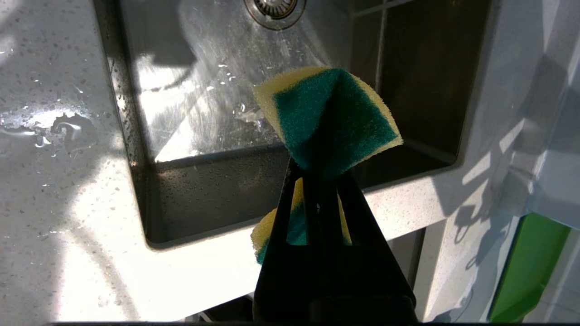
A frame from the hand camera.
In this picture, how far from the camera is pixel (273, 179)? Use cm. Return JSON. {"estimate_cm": 46.3}
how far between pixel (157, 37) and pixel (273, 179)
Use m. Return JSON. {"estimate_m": 0.271}
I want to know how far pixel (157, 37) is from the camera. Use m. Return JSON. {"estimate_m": 0.426}
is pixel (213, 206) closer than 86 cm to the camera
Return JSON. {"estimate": true}
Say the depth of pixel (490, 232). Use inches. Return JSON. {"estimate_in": 24.7}
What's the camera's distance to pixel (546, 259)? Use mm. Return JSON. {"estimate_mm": 873}
